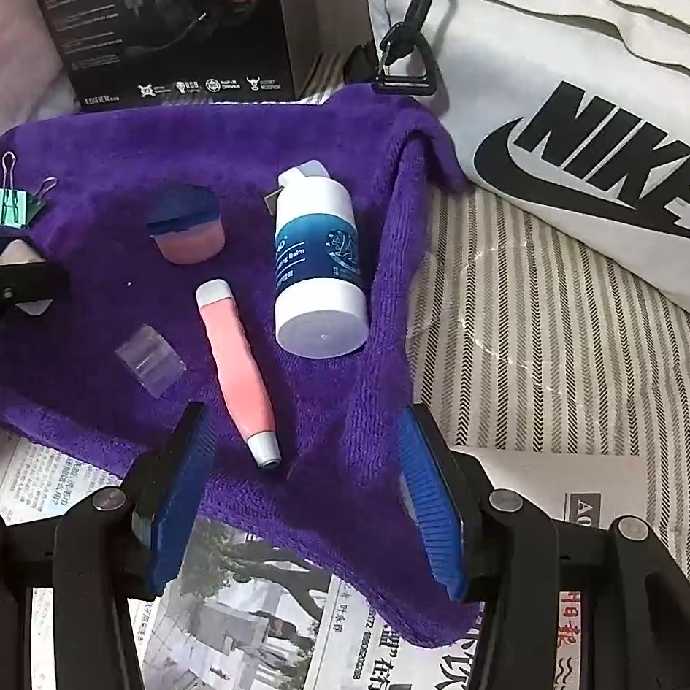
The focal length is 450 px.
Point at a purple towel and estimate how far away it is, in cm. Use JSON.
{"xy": [52, 377], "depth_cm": 19.4}
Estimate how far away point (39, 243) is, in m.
0.254
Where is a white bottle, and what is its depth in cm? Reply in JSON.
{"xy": [320, 307], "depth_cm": 15.7}
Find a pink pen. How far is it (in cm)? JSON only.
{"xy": [247, 400], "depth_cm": 16.5}
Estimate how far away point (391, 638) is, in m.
0.120
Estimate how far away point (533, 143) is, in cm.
17.6
